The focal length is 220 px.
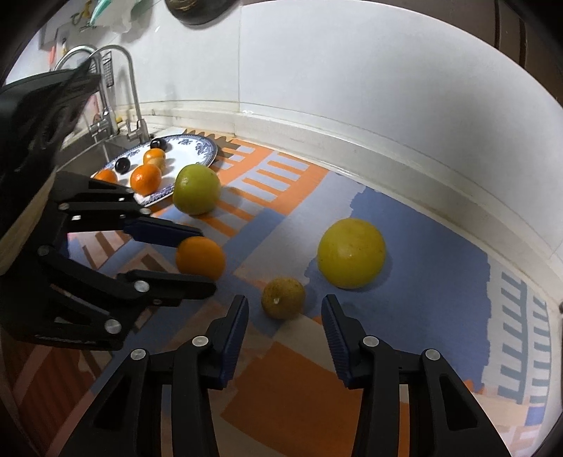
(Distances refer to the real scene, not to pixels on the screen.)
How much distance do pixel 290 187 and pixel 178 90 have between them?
1.255 ft

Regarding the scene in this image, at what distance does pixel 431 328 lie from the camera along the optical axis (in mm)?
134

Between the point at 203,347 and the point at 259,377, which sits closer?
the point at 203,347

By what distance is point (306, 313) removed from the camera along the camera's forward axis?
0.469 ft

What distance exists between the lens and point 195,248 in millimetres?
130

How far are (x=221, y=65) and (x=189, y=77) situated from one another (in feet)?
0.33

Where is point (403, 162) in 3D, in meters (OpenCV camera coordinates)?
(0.146, -0.098, 0.227)

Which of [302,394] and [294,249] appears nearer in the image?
[302,394]

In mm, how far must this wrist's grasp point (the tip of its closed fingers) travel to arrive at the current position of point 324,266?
37

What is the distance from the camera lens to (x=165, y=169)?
0.26 meters

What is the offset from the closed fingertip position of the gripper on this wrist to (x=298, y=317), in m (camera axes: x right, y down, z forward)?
(0.008, 0.015, 0.011)

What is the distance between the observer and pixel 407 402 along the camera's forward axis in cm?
9.7

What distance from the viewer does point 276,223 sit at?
0.656 ft

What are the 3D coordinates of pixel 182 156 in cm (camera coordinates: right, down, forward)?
(-15.2, -12.7, 28.0)

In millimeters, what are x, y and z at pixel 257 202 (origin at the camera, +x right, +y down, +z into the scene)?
(-28, -40, 219)

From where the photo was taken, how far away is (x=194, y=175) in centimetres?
17.5

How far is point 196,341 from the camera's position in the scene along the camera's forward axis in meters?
0.07

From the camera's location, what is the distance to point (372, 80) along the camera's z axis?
0.621 ft

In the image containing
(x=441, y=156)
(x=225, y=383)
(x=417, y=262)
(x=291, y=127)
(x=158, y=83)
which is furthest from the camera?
(x=158, y=83)

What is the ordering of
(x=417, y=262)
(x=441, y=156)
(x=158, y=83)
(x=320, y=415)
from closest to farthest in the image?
(x=320, y=415)
(x=417, y=262)
(x=441, y=156)
(x=158, y=83)

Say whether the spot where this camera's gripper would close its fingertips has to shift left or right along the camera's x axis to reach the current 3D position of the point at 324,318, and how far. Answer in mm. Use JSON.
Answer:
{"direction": "right", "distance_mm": 21}

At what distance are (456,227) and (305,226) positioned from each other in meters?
0.21

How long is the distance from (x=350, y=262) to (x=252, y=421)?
115mm

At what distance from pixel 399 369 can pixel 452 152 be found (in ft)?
0.84

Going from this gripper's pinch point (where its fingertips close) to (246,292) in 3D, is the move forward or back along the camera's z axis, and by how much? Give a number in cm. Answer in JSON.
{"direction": "forward", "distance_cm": 2.2}

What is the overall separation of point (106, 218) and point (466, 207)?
14.20 inches

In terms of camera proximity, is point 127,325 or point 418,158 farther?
point 418,158
